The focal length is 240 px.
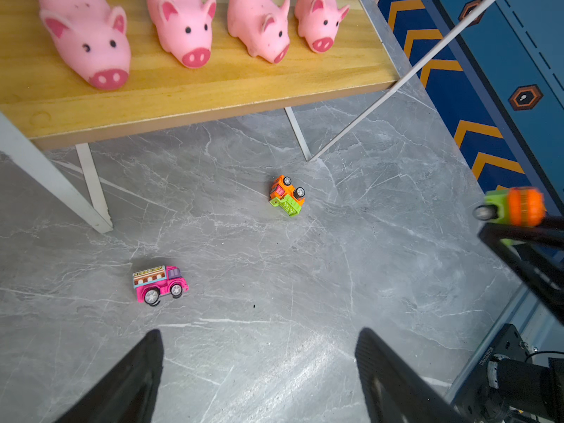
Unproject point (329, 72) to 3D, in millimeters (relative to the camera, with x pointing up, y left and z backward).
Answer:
(106, -38, -195)

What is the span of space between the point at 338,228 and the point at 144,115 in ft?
0.981

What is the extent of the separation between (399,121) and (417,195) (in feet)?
0.487

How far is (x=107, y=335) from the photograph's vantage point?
21.6 cm

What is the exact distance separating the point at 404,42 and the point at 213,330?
2.504ft

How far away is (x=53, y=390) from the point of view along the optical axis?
0.626 ft

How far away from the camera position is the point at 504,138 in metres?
0.555

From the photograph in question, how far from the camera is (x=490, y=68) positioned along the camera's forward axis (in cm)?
53.5

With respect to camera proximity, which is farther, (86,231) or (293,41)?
(86,231)

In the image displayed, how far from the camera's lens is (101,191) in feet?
0.787

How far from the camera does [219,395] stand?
24.6 cm

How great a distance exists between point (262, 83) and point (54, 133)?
0.121 meters

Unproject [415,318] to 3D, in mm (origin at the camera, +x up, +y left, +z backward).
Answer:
(-153, -203, -386)

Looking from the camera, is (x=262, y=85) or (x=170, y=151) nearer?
(x=262, y=85)

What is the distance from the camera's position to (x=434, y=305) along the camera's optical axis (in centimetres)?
41.0

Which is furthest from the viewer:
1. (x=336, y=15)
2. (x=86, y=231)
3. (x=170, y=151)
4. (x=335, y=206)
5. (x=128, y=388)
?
(x=335, y=206)

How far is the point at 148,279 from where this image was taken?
8.66 inches

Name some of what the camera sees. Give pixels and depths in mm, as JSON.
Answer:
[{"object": "pink car", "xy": [158, 284], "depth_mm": 224}]
